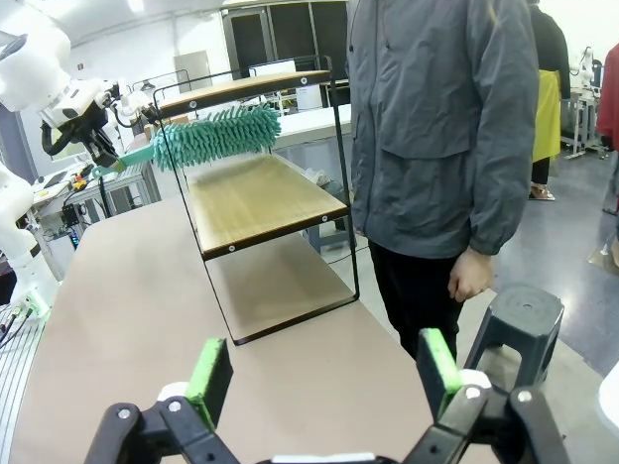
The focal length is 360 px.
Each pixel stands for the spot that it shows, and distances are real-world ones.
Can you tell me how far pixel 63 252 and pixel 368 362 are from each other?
2570 millimetres

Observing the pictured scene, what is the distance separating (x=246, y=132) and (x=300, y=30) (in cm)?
738.0

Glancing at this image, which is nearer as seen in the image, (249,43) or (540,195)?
(540,195)

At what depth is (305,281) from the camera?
2.051 feet

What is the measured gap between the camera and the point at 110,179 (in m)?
2.141

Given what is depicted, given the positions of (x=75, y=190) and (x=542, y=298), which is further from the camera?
(x=75, y=190)

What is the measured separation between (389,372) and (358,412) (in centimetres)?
7.2

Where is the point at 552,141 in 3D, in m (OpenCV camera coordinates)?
(1.753, -0.665, 2.109)

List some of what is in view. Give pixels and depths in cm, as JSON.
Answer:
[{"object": "person", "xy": [437, 142], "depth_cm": 55.5}, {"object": "black stool", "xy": [517, 310], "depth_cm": 99.0}, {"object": "duster", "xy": [214, 137], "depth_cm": 73.4}, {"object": "shelf", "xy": [260, 196], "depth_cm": 56.7}]

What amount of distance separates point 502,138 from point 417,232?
0.246 meters

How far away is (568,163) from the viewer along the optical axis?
3.062 m

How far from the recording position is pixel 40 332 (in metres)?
0.791

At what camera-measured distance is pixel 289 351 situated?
47.7cm

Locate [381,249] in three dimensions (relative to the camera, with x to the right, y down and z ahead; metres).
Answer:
(0.165, 0.040, 0.809)

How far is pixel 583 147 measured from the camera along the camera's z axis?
124.62 inches

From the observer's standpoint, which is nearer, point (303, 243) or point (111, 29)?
point (303, 243)

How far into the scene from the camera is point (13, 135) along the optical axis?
12.456 ft

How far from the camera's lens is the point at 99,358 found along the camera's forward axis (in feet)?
1.628
